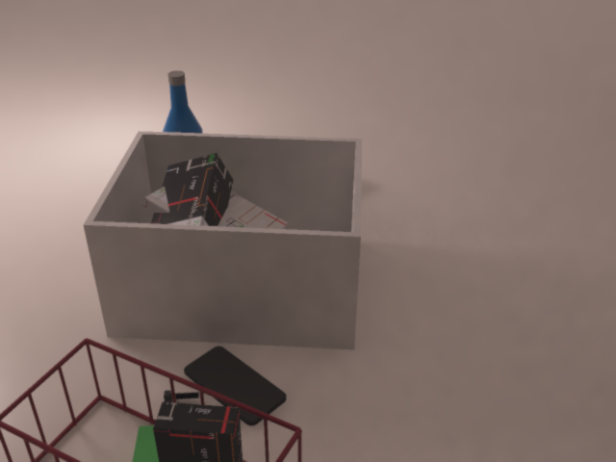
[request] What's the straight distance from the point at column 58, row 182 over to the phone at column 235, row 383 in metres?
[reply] About 0.739 m
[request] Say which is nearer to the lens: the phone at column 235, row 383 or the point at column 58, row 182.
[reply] The phone at column 235, row 383
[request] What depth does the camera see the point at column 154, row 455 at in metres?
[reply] About 0.887 m
